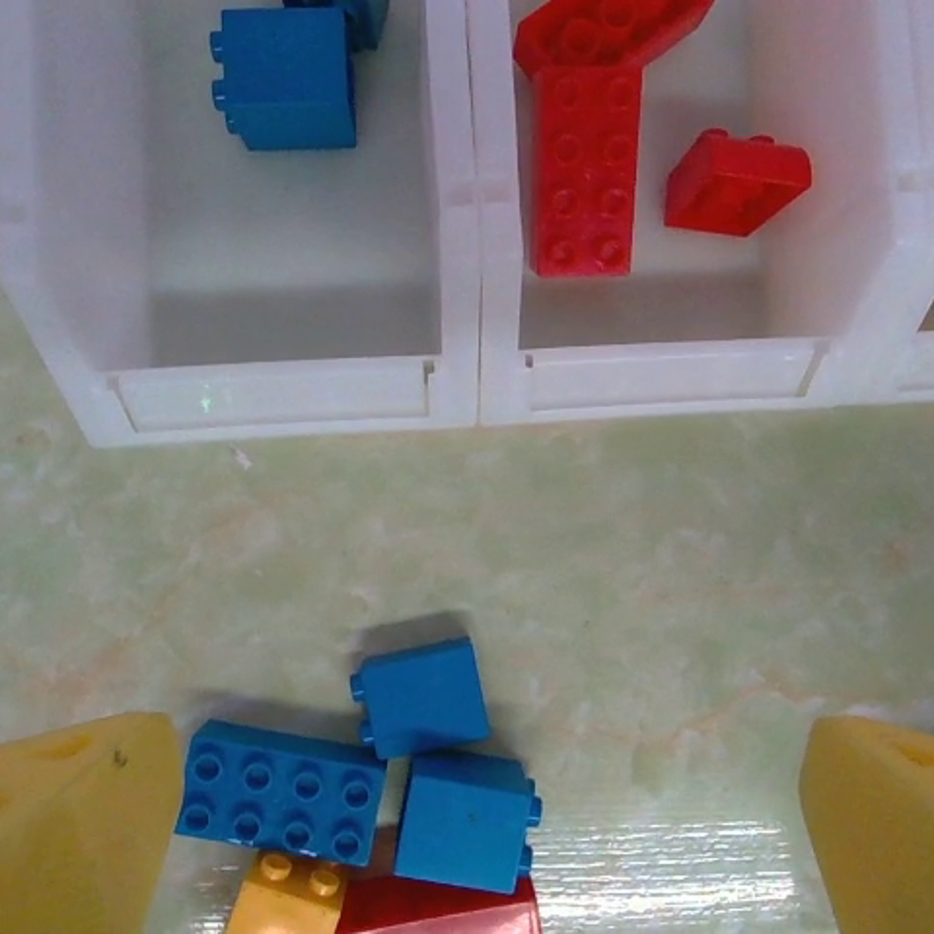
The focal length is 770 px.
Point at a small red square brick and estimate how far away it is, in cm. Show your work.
Location: (738, 179)
Edges: (669, 175), (802, 194)
Span in pixels = √((802 - 669)² + (194 - 175)²) = 134 px
Actual span ≈ 4.5 cm
Depth = focal length × actual span / span in pixels = 770 × 4.5 / 134 = 25.9 cm
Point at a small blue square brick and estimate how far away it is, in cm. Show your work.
Location: (425, 693)
Edges: (365, 711), (481, 686)
Span in pixels = √((481 - 365)² + (711 - 686)²) = 119 px
Actual span ≈ 3.9 cm
Depth = focal length × actual span / span in pixels = 770 × 3.9 / 119 = 25.2 cm
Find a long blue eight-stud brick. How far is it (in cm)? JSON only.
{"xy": [288, 789], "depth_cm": 24.6}
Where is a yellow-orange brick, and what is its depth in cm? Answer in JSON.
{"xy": [296, 898], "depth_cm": 23.4}
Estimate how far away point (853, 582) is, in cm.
28.1
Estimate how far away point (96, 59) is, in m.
0.228
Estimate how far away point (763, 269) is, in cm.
27.9
